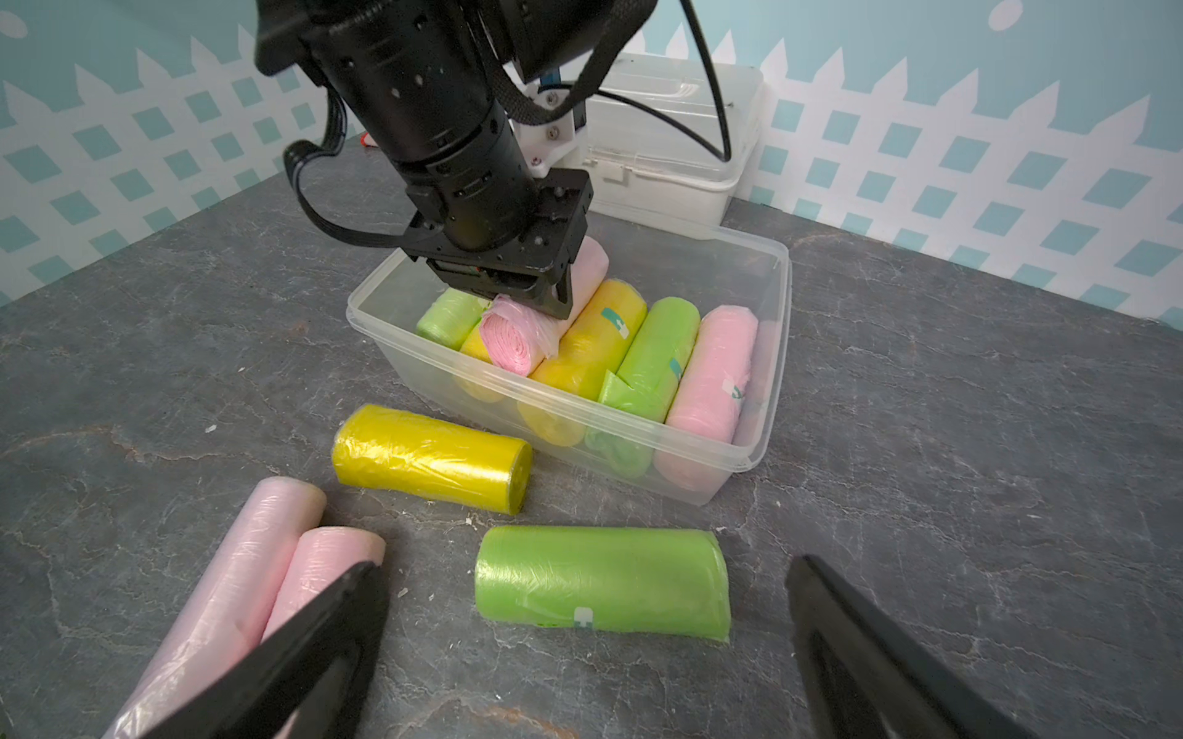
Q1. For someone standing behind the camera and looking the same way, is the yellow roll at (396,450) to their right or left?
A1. Left.

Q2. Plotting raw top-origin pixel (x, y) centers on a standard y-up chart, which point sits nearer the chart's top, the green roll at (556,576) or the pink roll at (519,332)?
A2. The green roll.

